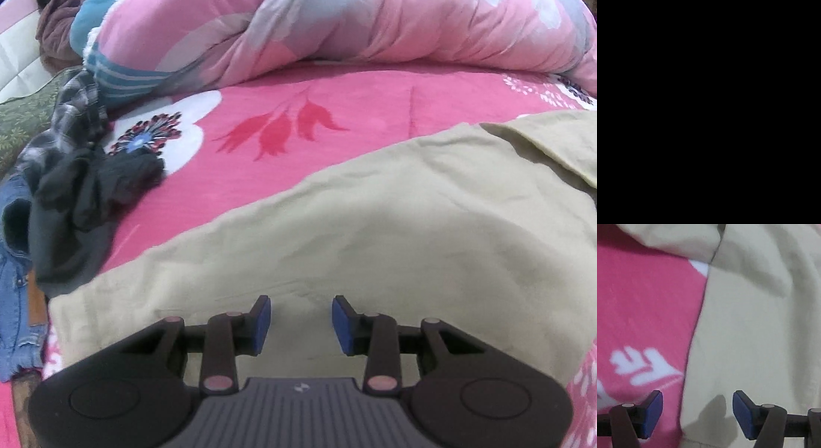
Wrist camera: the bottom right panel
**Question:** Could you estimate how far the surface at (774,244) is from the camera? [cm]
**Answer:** 26.3 cm

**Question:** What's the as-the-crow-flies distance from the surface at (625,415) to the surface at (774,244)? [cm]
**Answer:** 26.4 cm

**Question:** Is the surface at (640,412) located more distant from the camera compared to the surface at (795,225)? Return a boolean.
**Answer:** false

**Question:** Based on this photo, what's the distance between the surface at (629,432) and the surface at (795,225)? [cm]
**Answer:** 34.7 cm

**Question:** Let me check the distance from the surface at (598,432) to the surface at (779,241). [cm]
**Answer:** 28.7 cm

